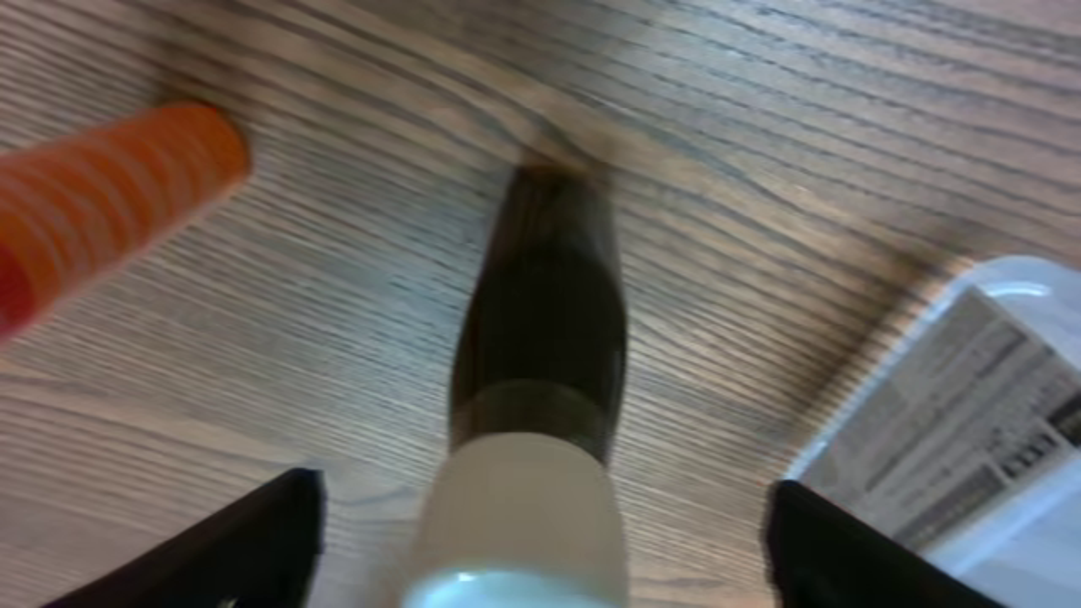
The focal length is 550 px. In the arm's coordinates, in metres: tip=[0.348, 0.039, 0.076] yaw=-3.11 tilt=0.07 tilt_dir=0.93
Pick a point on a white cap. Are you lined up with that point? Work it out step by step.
White cap: pixel (521, 514)
Spot straight below the gripper: (552, 283)
Gap right in the picture ≈ 0.000 m
Gap up in the picture ≈ 0.022 m (measured in the arm's xy plane; from this camera angle, the point appears below the landing spot)
Picture right, in the arm's axes = (cos(yaw), sin(yaw)) = (cos(-3.11), sin(-3.11)) = (-1.000, -0.032)
Picture up, in the arm's axes = (-sin(yaw), cos(yaw)) = (0.032, -1.000)
Move = gap right × picture right + gap up × picture up = 0.000 × (-1.000, -0.032) + 0.022 × (0.032, -1.000) = (0.001, -0.022) m
Goal = tip + move = (0.348, 0.039) + (0.001, -0.022) = (0.349, 0.017) m
Length of the move = √(0.001² + (-0.022)²) = 0.022 m
Lined up (within 0.02 m)? 0.022 ≥ 0.02, so no
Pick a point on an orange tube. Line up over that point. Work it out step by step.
Orange tube: pixel (110, 193)
Spot straight below the gripper: (552, 283)
Gap right in the picture ≈ -0.088 m
Gap up in the picture ≈ 0.041 m
Picture right, in the arm's axes = (cos(yaw), sin(yaw)) = (cos(-3.11), sin(-3.11)) = (-1.000, -0.032)
Picture up, in the arm's axes = (-sin(yaw), cos(yaw)) = (0.032, -1.000)
Move = gap right × picture right + gap up × picture up = -0.088 × (-1.000, -0.032) + 0.041 × (0.032, -1.000) = (0.089, -0.038) m
Goal = tip + move = (0.348, 0.039) + (0.089, -0.038) = (0.437, 0.001) m
Length of the move = √(0.089² + (-0.038)²) = 0.097 m
Lined up to begin with (within 0.02 m)? 0.097 ≥ 0.02, so no
